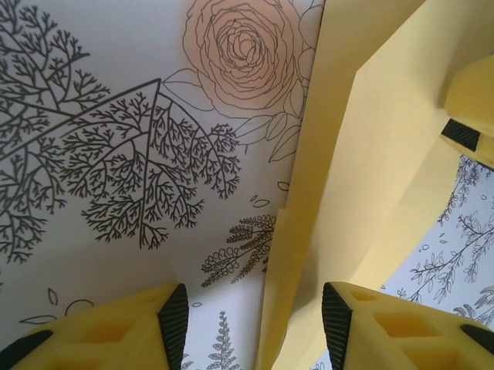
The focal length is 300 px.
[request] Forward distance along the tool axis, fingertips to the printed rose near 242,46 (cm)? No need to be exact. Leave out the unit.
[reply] 3
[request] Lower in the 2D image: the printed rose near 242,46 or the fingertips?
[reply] the fingertips
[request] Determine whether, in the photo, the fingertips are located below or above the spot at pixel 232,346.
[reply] above
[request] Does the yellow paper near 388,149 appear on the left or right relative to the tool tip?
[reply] right
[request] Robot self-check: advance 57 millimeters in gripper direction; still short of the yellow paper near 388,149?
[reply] no
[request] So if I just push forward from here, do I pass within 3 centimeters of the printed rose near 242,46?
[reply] no
